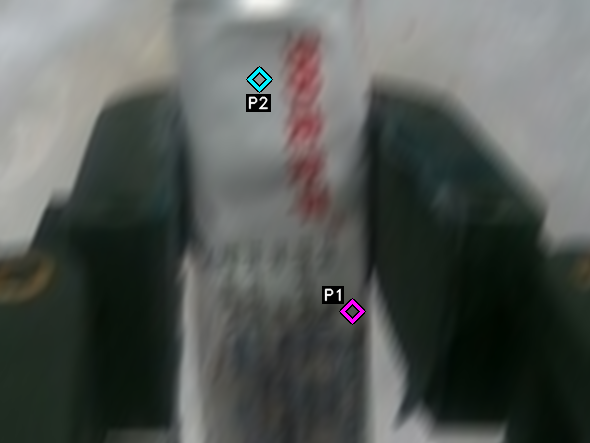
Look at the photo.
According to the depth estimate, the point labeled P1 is 10.1 cm from the camera.
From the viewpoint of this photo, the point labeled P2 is 8.5 cm away.
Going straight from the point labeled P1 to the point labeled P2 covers 3.3 cm.
